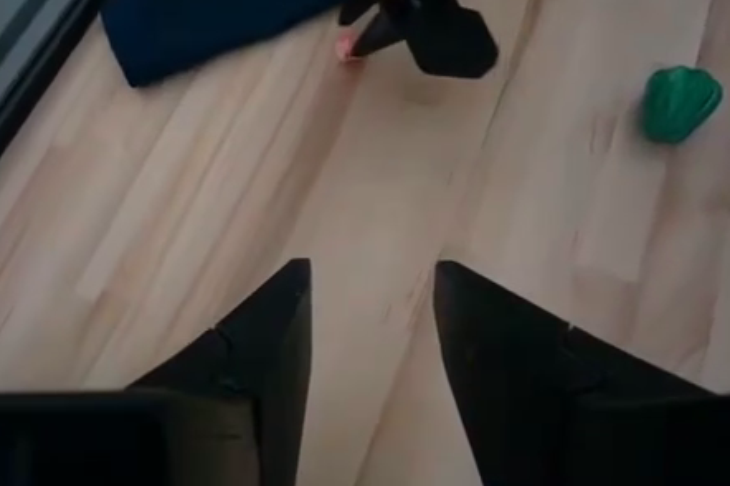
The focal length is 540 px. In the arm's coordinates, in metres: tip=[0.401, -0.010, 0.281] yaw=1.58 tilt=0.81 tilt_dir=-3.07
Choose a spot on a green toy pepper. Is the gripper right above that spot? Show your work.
Green toy pepper: at (682, 90)
Going straight down, the gripper lands at: (372, 412)
Error right in the image: about 0.233 m
Error up in the image: about 0.210 m
Image right, in the arm's axes = (cos(yaw), sin(yaw)) = (cos(1.58), sin(1.58)) = (-0.009, 1.000)
Image up, in the arm's axes = (-sin(yaw), cos(yaw)) = (-1.000, -0.009)
Move = error right * image right + error up * image up = 0.233 * (-0.009, 1.000) + 0.210 * (-1.000, -0.009) = (-0.212, 0.231) m
New position = tip + move = (0.401, -0.010) + (-0.212, 0.231) = (0.189, 0.221) m
Length of the move = sqrt((-0.212)^2 + 0.231^2) = 0.314 m
Lined up (within 0.02 m)? 0.314 >= 0.02, so no
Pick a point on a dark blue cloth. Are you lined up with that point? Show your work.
Dark blue cloth: at (187, 12)
Going straight down, the gripper lands at: (372, 412)
Error right in the image: about -0.156 m
Error up in the image: about 0.340 m
Image right, in the arm's axes = (cos(yaw), sin(yaw)) = (cos(1.58), sin(1.58)) = (-0.009, 1.000)
Image up, in the arm's axes = (-sin(yaw), cos(yaw)) = (-1.000, -0.009)
Move = error right * image right + error up * image up = -0.156 * (-0.009, 1.000) + 0.340 * (-1.000, -0.009) = (-0.339, -0.159) m
New position = tip + move = (0.401, -0.010) + (-0.339, -0.159) = (0.062, -0.169) m
Length of the move = sqrt((-0.339)^2 + (-0.159)^2) = 0.374 m
Lined up (within 0.02 m)? 0.374 >= 0.02, so no
